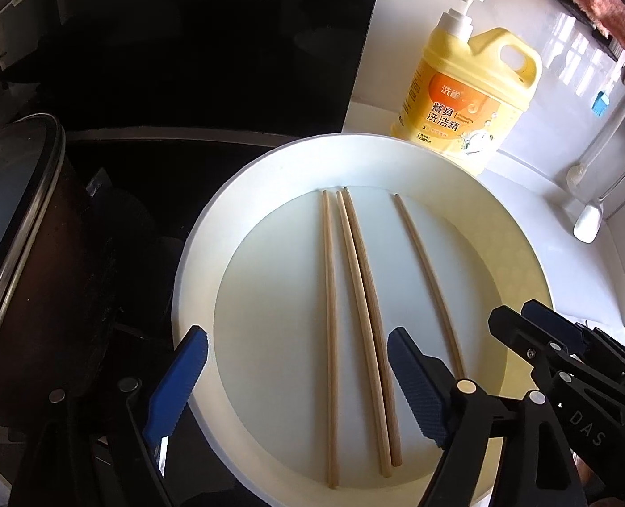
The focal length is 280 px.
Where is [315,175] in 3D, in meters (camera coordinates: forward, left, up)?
(0.229, -0.003, 0.067)

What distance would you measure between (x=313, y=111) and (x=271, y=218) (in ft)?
0.457

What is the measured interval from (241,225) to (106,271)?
10.3 cm

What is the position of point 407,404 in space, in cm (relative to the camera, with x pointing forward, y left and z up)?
(16.7, -7.0, -10.8)

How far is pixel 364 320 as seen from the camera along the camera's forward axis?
190 mm

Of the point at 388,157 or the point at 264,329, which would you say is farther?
the point at 388,157

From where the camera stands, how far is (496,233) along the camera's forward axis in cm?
22.1

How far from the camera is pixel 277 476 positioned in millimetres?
116

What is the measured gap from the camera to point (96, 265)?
111mm

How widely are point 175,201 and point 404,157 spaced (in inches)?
8.91

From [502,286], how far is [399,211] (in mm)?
131

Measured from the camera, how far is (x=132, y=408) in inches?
2.29

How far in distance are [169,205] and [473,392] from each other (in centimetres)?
28.0

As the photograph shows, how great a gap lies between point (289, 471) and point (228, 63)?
350 millimetres

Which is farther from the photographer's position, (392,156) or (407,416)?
(392,156)

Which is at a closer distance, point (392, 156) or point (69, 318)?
point (69, 318)

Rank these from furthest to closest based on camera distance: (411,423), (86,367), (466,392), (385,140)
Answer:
(385,140) → (411,423) → (86,367) → (466,392)

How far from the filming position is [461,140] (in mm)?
262

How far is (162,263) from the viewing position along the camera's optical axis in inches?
6.94

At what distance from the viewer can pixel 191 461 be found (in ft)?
0.466

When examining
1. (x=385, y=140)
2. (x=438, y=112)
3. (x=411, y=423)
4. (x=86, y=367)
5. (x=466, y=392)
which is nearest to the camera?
(x=466, y=392)

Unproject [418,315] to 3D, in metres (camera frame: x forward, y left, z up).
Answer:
(0.202, -0.084, -0.049)

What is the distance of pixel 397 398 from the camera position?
168mm
